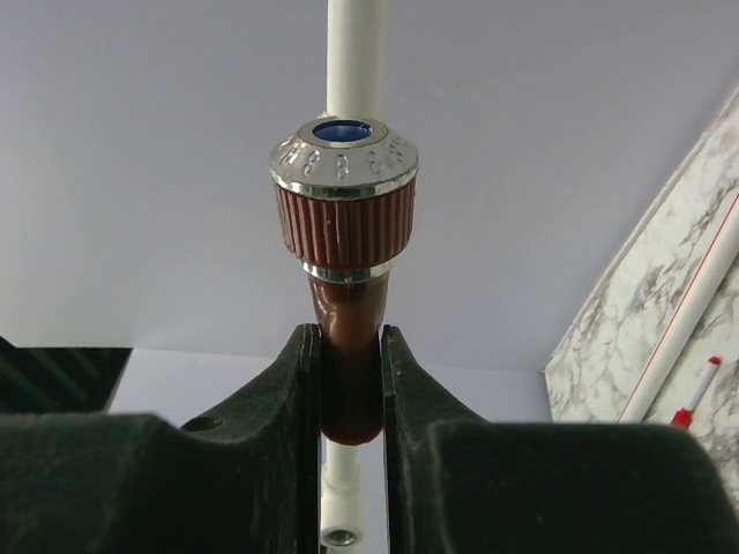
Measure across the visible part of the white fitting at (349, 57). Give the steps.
True span ≈ 2.4 cm
Edge pixels: (326, 57), (383, 59)
Span in the image = √((383 − 326)² + (59 − 57)²) = 57 px
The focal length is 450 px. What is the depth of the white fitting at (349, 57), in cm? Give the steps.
Distance from the camera = focal length × true span ÷ span in the image = 450 × 2.4 ÷ 57 = 18.9 cm
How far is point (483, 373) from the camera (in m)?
1.02
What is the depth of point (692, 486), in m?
0.03
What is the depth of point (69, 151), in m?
0.58
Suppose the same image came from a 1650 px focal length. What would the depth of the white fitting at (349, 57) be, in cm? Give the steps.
Distance from the camera = focal length × true span ÷ span in the image = 1650 × 2.4 ÷ 57 = 69.5 cm
